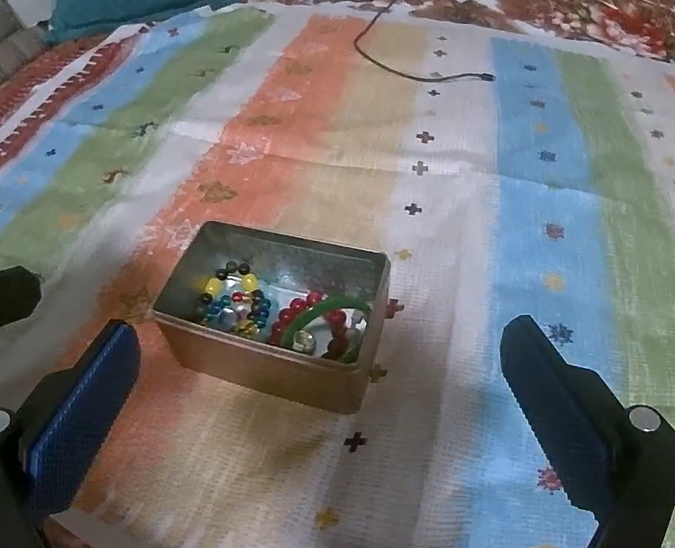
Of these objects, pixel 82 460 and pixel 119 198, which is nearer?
pixel 82 460

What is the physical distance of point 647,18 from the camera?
692 millimetres

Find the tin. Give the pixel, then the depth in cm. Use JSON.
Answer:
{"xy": [269, 374], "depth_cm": 29.1}

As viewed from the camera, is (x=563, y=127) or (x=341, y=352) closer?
(x=341, y=352)

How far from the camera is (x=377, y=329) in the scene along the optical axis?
314 millimetres

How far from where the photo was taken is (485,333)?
0.338 m

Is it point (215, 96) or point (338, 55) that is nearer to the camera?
point (215, 96)

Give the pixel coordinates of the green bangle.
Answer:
(329, 306)

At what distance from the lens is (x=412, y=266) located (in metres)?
0.387

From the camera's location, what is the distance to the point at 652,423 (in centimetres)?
6.9

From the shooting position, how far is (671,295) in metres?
0.348

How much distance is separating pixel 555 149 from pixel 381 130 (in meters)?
0.206

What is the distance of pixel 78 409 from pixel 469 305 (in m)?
0.317

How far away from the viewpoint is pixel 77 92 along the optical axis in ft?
1.955

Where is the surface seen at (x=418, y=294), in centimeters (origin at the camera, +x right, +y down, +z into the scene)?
(6.5, 1.7, 36.7)

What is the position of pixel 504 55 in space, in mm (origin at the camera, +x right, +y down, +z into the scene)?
(267, -334, 631)

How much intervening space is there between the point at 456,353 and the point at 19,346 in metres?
0.351

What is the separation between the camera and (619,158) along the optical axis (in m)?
0.469

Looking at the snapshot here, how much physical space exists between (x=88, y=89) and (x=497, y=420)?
2.273 feet
